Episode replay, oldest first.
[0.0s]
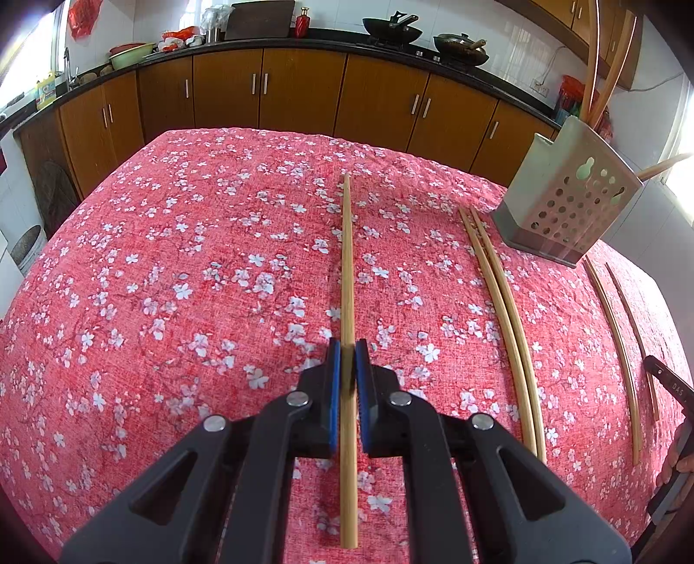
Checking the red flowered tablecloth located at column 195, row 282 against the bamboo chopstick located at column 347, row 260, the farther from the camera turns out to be the bamboo chopstick.
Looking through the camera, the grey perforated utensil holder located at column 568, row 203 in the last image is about 17.5 cm away.
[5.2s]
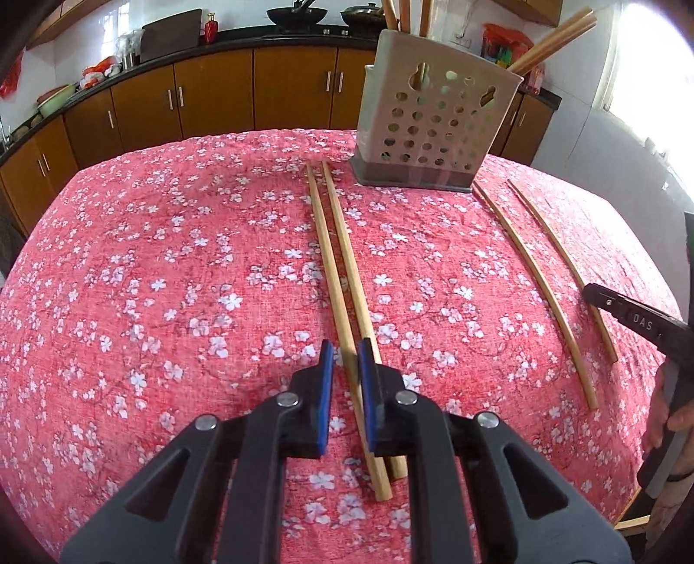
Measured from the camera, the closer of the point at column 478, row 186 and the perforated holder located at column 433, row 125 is the perforated holder located at column 433, row 125.
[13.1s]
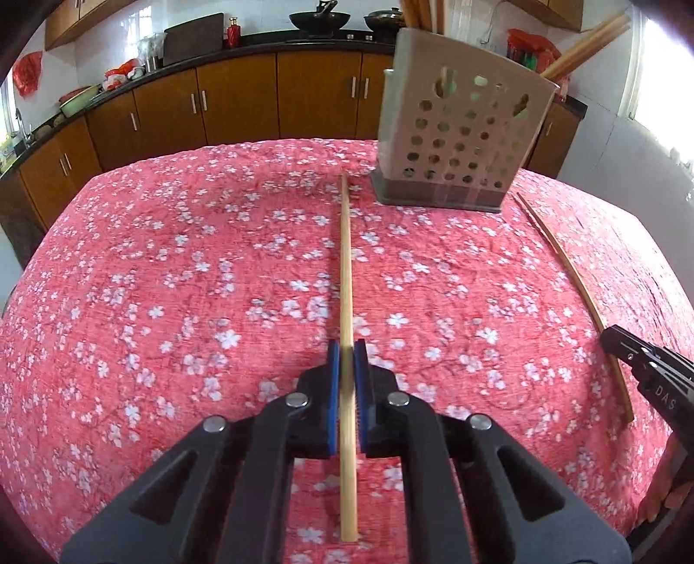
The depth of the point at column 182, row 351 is 12.3 cm.
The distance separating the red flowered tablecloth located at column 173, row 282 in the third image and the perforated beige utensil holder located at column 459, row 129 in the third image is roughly 22.9 cm.
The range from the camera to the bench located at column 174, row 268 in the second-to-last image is 15.3 cm.
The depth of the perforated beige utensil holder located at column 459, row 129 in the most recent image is 16.2 cm.
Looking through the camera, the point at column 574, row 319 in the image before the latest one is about 16.9 cm away.
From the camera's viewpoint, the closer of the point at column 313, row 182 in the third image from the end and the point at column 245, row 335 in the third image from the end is the point at column 245, row 335 in the third image from the end.
